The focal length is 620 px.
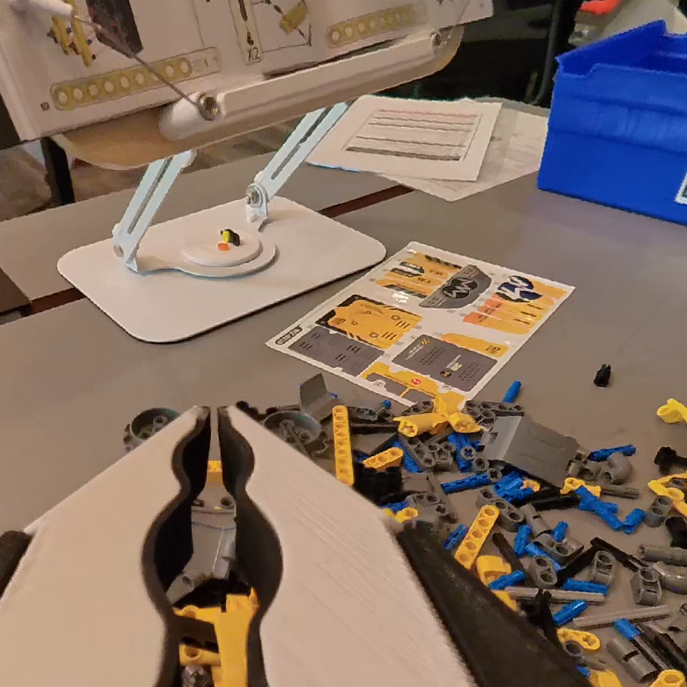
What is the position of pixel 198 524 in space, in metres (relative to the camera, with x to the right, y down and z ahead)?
(-0.065, 0.081, 0.257)

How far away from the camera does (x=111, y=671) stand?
2.46 inches

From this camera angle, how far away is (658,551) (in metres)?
0.283

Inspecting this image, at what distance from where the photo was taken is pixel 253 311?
438mm

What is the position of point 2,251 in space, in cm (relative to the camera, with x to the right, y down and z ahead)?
(-28.9, -7.5, 50.0)

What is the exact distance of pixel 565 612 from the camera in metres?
0.251

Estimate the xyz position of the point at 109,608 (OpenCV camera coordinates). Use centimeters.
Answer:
(-3.1, 3.5, 7.1)

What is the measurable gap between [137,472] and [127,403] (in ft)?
0.850

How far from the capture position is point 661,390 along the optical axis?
0.400 meters

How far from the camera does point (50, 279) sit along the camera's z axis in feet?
1.522

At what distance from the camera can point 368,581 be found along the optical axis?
8.4 cm

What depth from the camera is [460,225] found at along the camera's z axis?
588mm

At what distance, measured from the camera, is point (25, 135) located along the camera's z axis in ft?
0.879
